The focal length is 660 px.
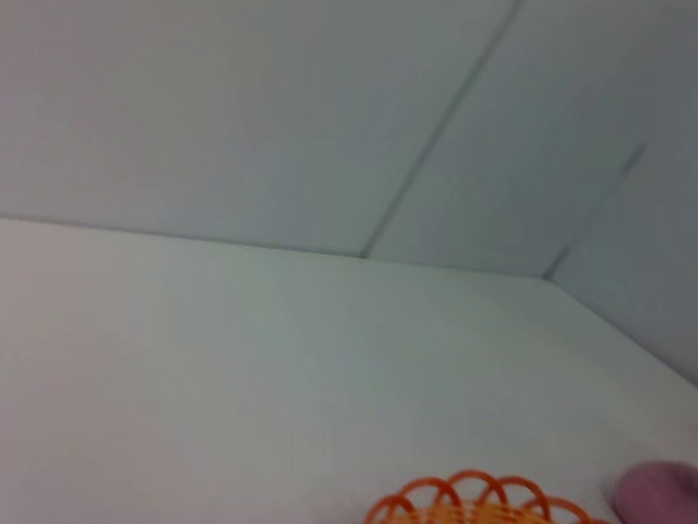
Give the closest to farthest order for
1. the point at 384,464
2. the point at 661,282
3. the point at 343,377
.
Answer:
the point at 384,464
the point at 343,377
the point at 661,282

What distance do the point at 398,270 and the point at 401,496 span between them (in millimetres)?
375

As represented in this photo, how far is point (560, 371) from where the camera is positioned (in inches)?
23.37

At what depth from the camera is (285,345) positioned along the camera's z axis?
1.346 feet

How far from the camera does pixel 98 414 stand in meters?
0.29

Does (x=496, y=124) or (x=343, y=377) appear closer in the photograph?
(x=343, y=377)

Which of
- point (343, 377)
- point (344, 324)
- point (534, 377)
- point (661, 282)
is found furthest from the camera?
point (661, 282)

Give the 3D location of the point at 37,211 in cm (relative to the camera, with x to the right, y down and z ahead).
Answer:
(-18.4, -3.3, 40.6)

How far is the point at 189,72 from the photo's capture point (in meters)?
0.40

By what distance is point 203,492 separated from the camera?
0.28 meters

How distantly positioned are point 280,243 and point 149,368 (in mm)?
220

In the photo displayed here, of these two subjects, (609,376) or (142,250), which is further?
(609,376)

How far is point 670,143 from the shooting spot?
0.76 m

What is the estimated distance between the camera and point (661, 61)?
671mm

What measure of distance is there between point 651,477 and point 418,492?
158 millimetres

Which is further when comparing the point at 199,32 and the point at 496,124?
the point at 496,124

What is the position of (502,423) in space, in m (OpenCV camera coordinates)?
(0.110, 0.108, 0.456)

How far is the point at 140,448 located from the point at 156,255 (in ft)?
0.57

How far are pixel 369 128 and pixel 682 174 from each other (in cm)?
43.2

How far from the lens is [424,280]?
0.64 meters

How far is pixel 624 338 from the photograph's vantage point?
78.2 centimetres

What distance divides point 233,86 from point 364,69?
0.10 m

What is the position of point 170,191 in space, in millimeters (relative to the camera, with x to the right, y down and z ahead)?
(-114, -49, 446)
